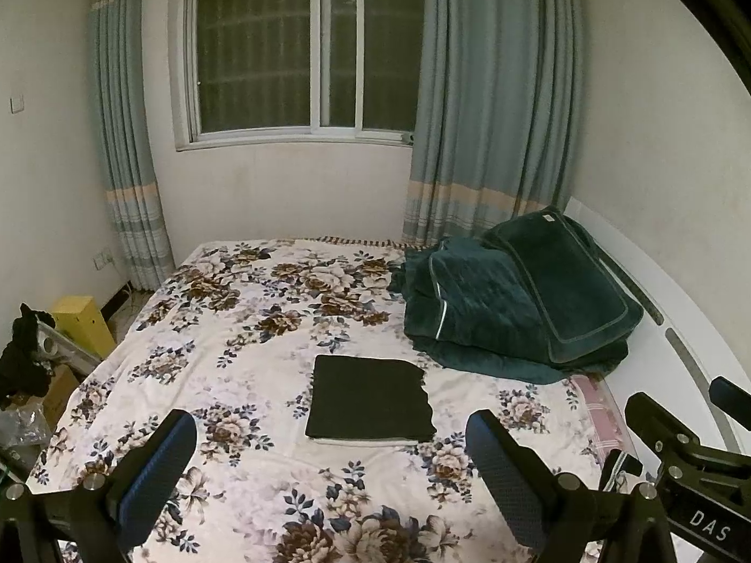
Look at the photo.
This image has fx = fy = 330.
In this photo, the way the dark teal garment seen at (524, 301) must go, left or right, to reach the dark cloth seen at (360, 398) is left.
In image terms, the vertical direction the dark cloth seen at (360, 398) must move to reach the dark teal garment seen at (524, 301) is up.
